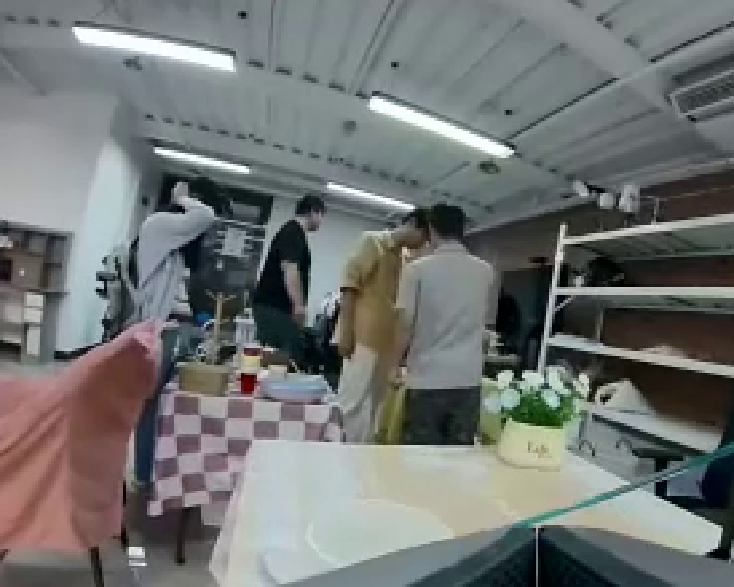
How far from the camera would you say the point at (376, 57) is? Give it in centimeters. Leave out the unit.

299

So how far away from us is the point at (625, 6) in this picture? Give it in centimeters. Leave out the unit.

166

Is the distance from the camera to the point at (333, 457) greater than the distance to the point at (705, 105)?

no

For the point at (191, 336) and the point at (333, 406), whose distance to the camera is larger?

point at (191, 336)

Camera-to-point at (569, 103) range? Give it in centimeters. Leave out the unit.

273

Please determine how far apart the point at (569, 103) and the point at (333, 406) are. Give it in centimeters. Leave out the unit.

279

